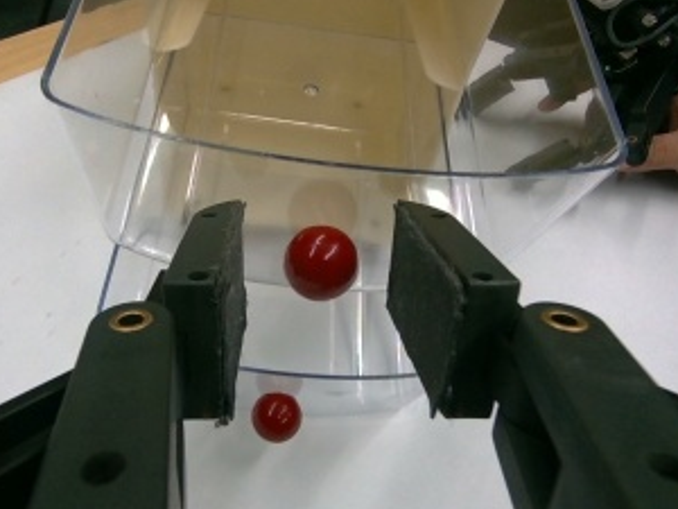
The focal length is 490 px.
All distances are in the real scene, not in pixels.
<question>Report the point-to-point distance between the spot at (263, 471) and the spot at (211, 430).</question>
<answer>About 0.026 m</answer>
<question>Let me know whether the spot at (23, 381) is farther from the camera than 0.1 m. (Y/N)</question>
<answer>Y</answer>
<question>Compute the depth of the spot at (337, 446) in camera coordinates.</question>
<answer>About 0.199 m</answer>
<question>Compare the depth of the spot at (263, 471) and the spot at (439, 333). Which is farther?</question>
<answer>The spot at (263, 471)</answer>
<question>How far back from the lens is the spot at (30, 48)?</question>
<answer>About 0.399 m</answer>
<question>How far off is the spot at (211, 430) from whoever took this picture?</question>
<answer>About 0.192 m</answer>
<question>What is the depth value of the spot at (468, 21)?</question>
<answer>About 0.191 m</answer>
